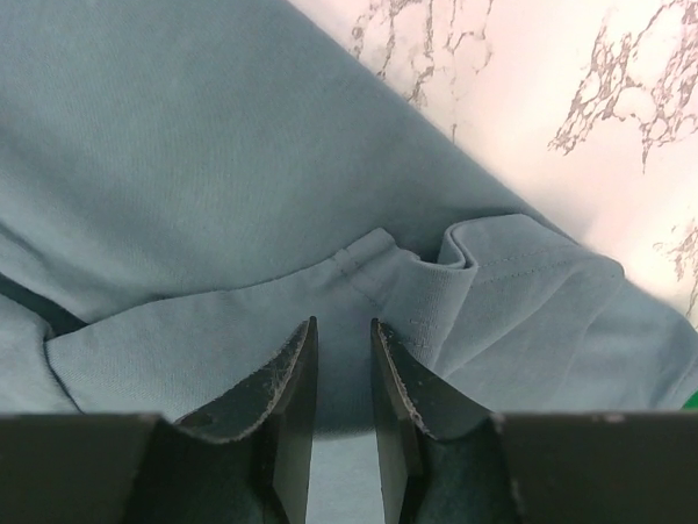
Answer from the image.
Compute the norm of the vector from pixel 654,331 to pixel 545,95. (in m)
~0.138 metres
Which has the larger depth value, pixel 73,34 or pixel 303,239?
pixel 303,239
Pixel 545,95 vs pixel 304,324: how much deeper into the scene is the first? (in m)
~0.037 metres
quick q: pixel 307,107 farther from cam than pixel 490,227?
no
